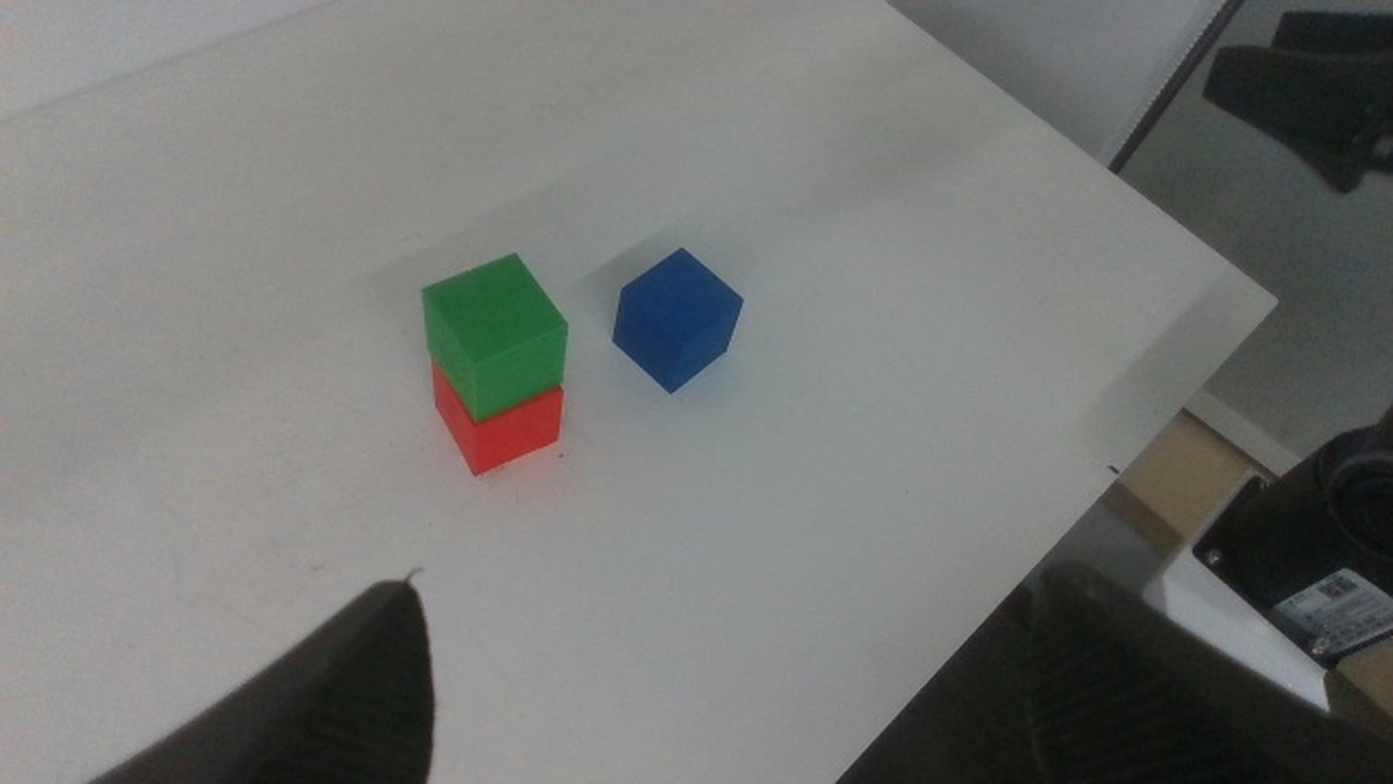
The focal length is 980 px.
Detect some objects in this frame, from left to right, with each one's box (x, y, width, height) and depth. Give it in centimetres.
- green cube: [422, 255, 146, 165]; 44.4 cm
- red cube: [431, 364, 133, 111]; 50.7 cm
- blue cube: [614, 248, 128, 144]; 53.2 cm

